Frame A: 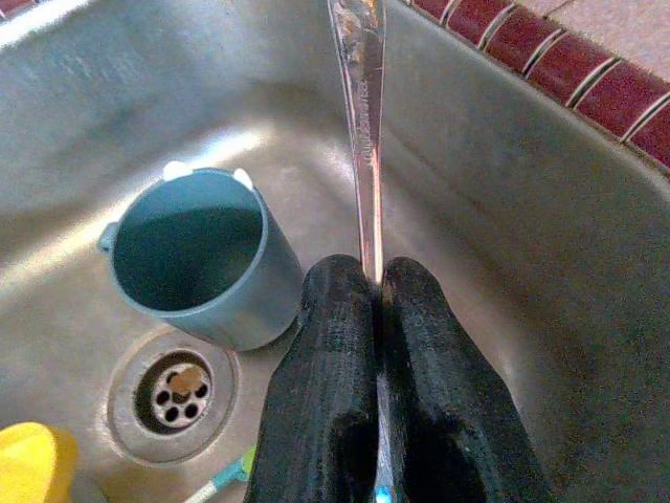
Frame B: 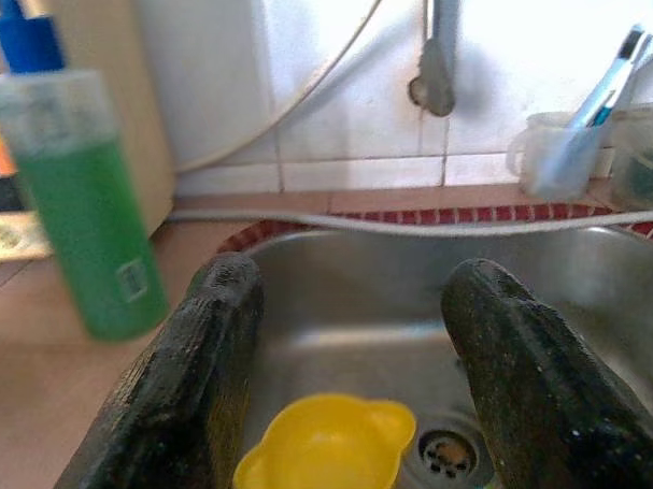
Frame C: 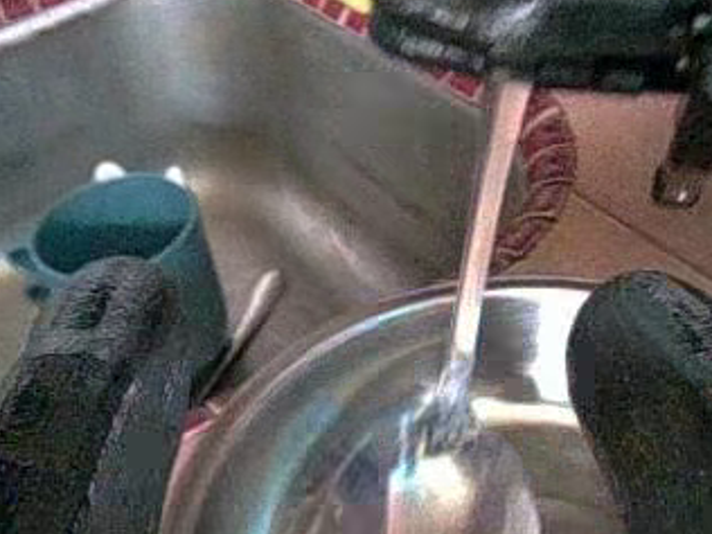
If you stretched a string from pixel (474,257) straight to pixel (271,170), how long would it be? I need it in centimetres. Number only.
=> 33.0
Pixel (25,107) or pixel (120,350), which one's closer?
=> pixel (120,350)
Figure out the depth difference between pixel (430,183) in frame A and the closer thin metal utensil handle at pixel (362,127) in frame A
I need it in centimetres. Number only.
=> 14.3
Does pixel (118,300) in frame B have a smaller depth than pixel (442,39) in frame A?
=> no
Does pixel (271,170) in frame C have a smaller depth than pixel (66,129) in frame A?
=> no
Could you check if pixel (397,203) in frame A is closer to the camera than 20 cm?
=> no
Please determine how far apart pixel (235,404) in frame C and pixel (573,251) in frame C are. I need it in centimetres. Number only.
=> 11.8
